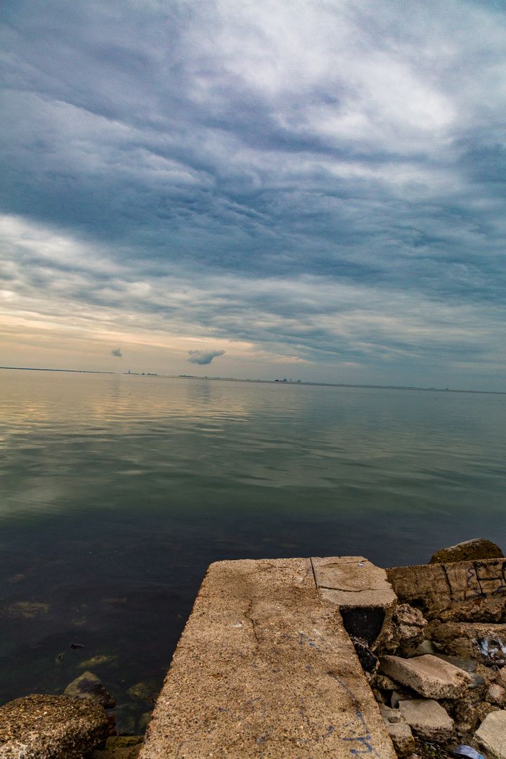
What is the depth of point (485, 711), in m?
3.66
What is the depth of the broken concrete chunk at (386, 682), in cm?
392.4
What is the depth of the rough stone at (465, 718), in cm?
366.8
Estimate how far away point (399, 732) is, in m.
3.23
